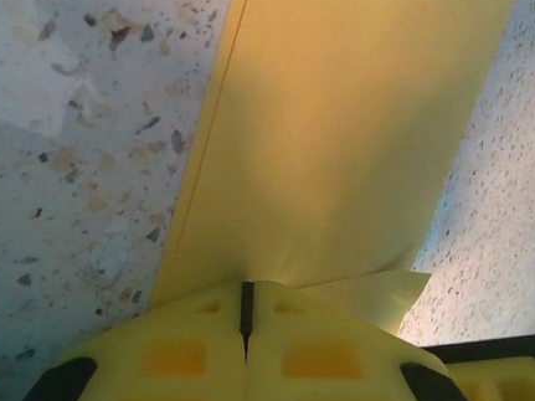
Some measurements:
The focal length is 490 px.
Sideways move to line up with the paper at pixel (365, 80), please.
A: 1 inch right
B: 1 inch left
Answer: A
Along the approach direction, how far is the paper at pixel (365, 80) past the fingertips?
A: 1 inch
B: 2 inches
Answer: A
